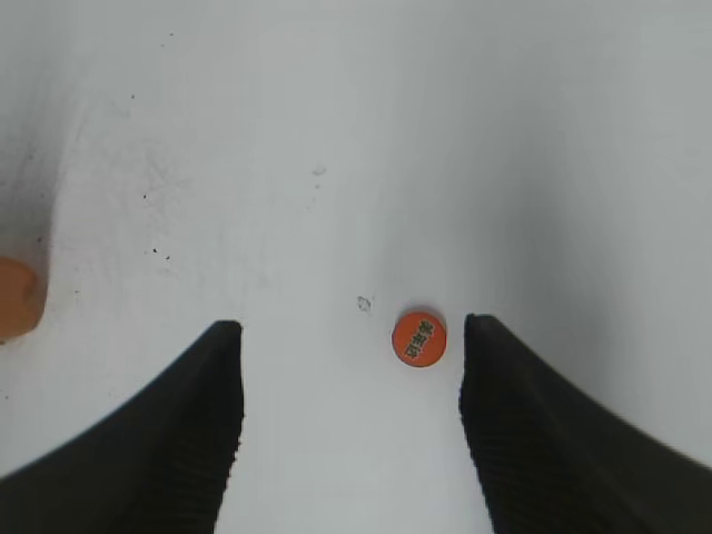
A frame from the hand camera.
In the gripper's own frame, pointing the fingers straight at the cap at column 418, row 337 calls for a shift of 3.6 cm right and 8.8 cm down.
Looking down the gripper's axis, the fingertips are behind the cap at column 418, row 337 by 13.9 cm.
